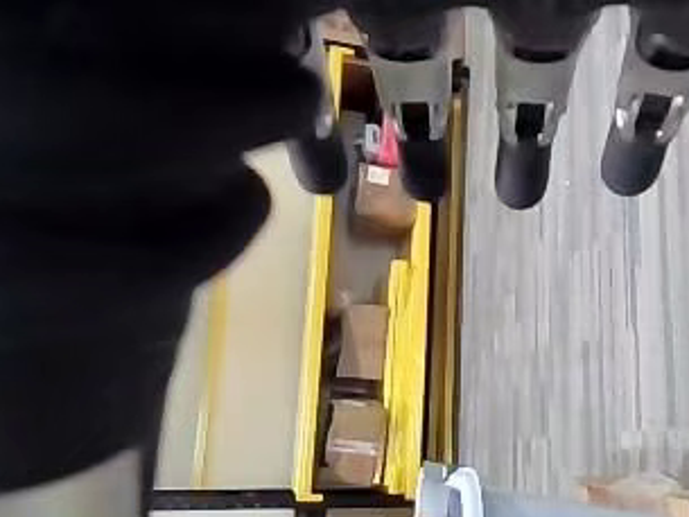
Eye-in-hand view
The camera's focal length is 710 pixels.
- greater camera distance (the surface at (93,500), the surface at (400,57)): the surface at (400,57)
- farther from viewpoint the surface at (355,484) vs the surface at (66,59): the surface at (355,484)
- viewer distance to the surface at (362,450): 221.5 centimeters
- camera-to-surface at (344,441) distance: 221.9 centimeters
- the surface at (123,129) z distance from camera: 7.0 centimeters
